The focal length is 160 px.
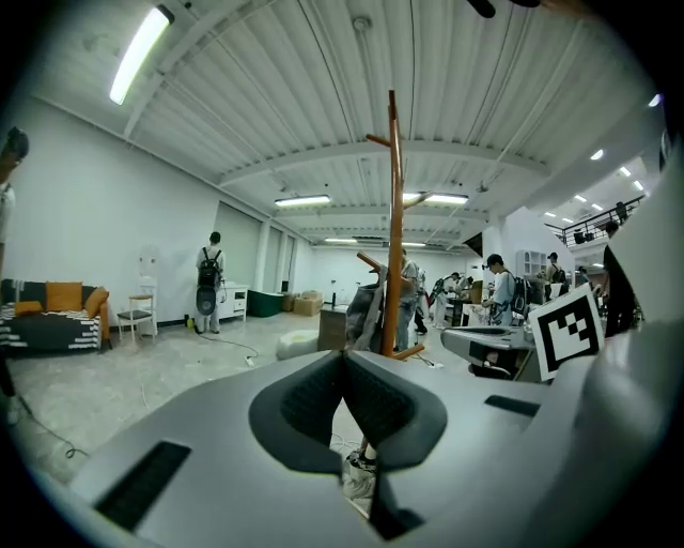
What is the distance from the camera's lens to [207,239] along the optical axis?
2.976m

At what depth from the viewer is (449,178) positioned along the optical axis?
249.2cm

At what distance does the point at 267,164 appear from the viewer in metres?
2.441

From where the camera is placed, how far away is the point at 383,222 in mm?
4946

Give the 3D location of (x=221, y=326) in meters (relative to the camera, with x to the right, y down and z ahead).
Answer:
(-2.644, 1.186, 2.950)

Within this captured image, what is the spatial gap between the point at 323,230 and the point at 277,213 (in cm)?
169.3

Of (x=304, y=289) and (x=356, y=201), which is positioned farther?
(x=304, y=289)

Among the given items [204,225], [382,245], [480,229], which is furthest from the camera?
[382,245]

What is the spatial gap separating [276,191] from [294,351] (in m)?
3.555

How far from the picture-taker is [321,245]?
6.013 meters

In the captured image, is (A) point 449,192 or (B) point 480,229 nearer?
(A) point 449,192

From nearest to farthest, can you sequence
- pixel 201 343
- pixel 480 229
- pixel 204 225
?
pixel 201 343 < pixel 204 225 < pixel 480 229

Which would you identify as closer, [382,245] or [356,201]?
[356,201]

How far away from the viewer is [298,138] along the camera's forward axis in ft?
6.507

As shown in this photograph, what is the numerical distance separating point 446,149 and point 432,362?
3243 millimetres

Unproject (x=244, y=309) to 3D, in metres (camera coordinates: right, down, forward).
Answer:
(-2.573, 0.970, 3.781)

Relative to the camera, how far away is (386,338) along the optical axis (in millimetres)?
369

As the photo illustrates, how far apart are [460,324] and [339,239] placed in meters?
4.646

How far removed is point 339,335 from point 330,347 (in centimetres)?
21.3

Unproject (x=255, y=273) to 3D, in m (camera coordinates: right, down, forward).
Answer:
(-2.719, 0.023, 4.698)

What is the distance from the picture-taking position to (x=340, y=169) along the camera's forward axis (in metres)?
2.731

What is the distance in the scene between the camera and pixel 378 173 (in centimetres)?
275.9

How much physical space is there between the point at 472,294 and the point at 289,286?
19.093ft
